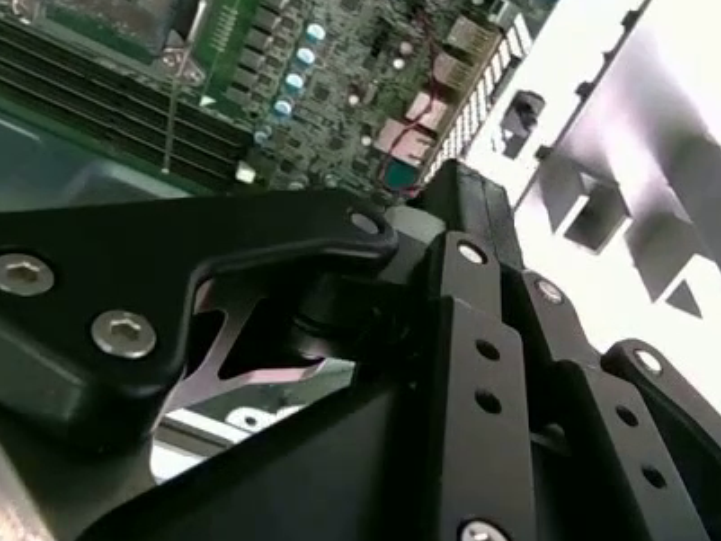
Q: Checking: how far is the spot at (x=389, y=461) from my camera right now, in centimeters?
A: roughly 8.1cm
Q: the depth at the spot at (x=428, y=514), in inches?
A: roughly 2.6in
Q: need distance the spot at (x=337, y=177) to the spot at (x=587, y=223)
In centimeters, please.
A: roughly 13.4cm
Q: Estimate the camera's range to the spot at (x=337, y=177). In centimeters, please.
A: roughly 37.3cm
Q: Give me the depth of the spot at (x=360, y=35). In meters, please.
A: roughly 0.331m
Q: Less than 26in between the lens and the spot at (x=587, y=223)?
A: yes
